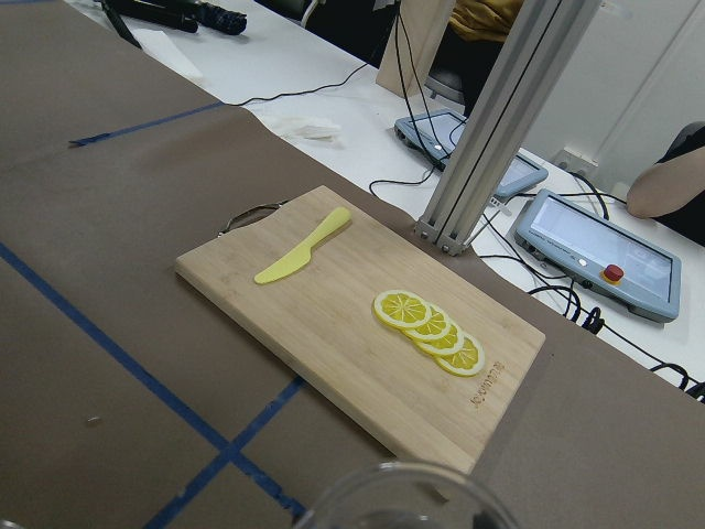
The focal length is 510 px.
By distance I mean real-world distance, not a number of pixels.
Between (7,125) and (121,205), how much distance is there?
193mm

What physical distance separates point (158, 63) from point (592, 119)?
199.6 centimetres

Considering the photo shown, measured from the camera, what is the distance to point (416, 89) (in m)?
1.30

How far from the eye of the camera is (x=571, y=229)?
956 mm

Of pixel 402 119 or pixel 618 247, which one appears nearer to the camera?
pixel 618 247

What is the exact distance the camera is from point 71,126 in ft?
2.08

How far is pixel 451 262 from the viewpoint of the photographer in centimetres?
62.9

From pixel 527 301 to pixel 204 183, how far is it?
0.42m

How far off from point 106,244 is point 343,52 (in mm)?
1069

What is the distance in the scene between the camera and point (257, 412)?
41.9cm

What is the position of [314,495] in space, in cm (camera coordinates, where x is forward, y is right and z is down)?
(38.3, -3.0, 17.5)

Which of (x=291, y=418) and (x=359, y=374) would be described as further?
(x=359, y=374)

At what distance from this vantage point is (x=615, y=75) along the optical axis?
2122 millimetres

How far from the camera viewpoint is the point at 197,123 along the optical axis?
71.8 centimetres

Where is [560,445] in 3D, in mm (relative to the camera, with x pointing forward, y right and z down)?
(483, 196, 174)

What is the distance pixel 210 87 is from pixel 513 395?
2.775 ft

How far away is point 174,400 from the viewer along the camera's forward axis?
407 mm

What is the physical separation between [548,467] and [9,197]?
586 mm

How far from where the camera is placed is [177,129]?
69.5 cm

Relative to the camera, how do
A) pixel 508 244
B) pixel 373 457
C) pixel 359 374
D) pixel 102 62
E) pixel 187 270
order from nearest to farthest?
1. pixel 373 457
2. pixel 359 374
3. pixel 187 270
4. pixel 102 62
5. pixel 508 244

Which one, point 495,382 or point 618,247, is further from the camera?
point 618,247

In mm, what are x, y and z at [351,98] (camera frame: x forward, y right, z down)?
(1184, -4, -381)

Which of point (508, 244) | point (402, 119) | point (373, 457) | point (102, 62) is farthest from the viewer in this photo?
point (402, 119)
